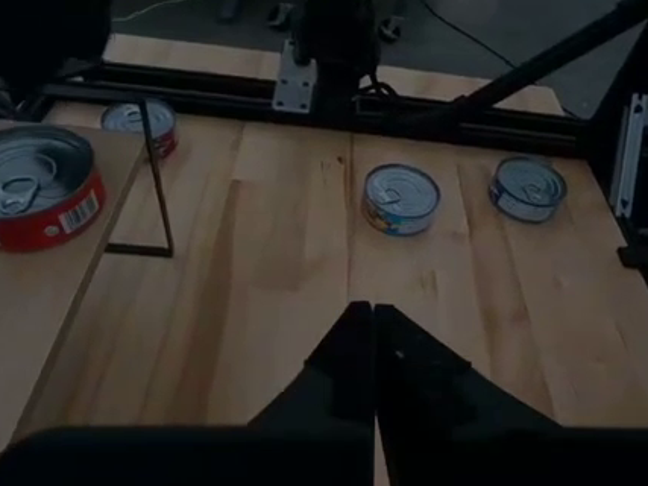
camera-nearest of point (14, 219) and point (266, 0):
point (14, 219)
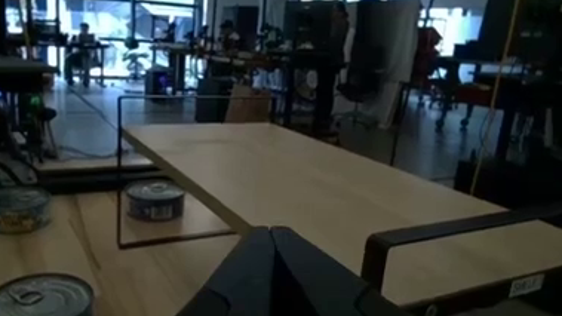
camera-nearest of point (135, 68) and point (444, 156):
point (444, 156)
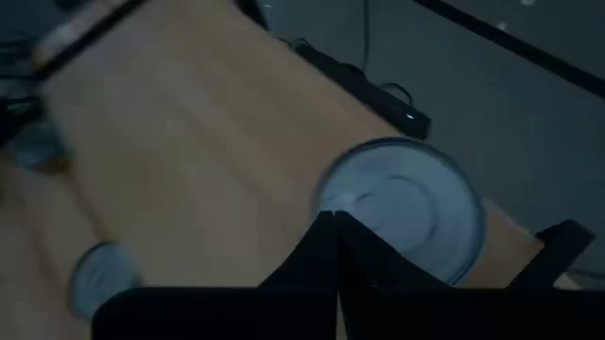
camera-nearest of point (96, 116) and point (491, 138):
point (96, 116)
